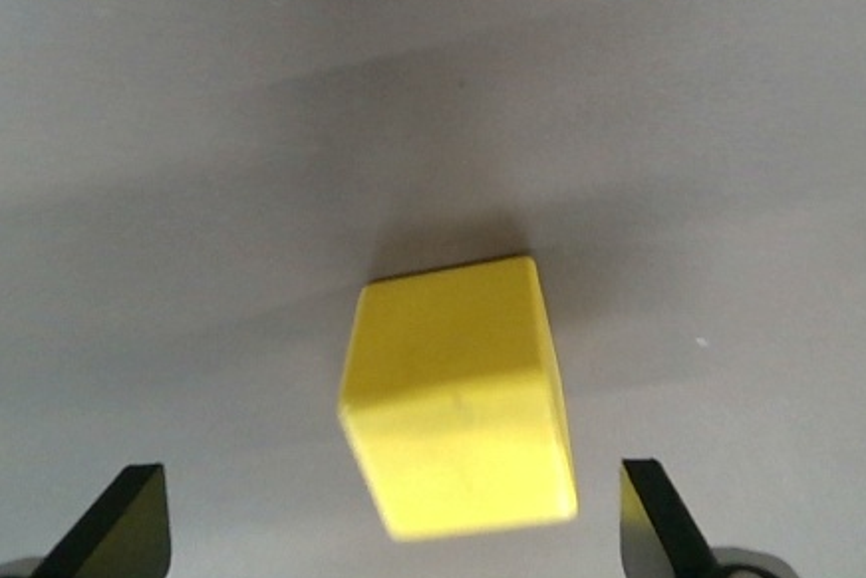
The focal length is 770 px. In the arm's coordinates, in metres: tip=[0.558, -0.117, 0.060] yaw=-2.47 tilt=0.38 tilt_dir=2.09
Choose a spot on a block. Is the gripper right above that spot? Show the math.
Block: pixel (459, 398)
Going straight down, the gripper lands at: (403, 413)
Offset right in the picture ≈ 0.013 m
Offset up in the picture ≈ 0.005 m
Picture right, in the arm's axes = (cos(yaw), sin(yaw)) = (cos(-2.47), sin(-2.47)) = (-0.783, -0.622)
Picture up, in the arm's axes = (-sin(yaw), cos(yaw)) = (0.622, -0.783)
Move = offset right × picture right + offset up × picture up = 0.013 × (-0.783, -0.622) + 0.005 × (0.622, -0.783) = (-0.007, -0.012) m
New position = tip + move = (0.558, -0.117) + (-0.007, -0.012) = (0.551, -0.129) m
Length of the move = √((-0.007)² + (-0.012)²) = 0.014 m
Lined up (within 0.02 m)? 0.014 < 0.02, so yes
